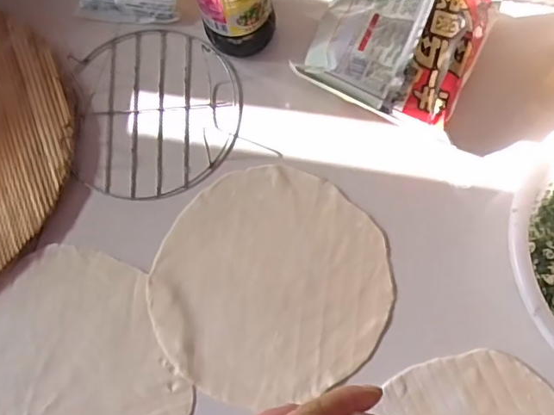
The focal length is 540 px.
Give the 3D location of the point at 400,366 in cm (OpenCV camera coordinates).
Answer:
(10.9, 14.0, 47.6)

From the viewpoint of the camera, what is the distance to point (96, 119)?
0.554 metres

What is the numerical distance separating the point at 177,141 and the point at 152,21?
5.42 inches

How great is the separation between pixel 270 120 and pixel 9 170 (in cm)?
25.6

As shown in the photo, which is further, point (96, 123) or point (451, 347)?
point (96, 123)

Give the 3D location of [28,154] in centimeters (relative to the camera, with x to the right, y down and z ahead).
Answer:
(-24.1, -5.1, 53.3)

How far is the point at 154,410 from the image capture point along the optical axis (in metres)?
0.480

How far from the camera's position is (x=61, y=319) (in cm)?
50.5

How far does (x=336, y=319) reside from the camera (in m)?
0.484

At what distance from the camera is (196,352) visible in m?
0.487

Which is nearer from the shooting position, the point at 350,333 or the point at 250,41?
the point at 350,333

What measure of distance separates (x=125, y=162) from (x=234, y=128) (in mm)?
113

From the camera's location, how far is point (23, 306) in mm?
509

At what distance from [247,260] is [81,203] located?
17.2cm

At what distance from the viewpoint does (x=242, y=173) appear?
52.7 cm

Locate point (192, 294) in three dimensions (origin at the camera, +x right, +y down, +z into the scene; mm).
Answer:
(-77, 80, 500)

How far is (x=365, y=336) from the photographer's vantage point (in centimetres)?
47.5

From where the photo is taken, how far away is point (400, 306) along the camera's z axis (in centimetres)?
48.8

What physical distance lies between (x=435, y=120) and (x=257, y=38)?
0.194 m

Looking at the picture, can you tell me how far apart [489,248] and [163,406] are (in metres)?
0.328

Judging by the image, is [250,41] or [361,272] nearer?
[361,272]
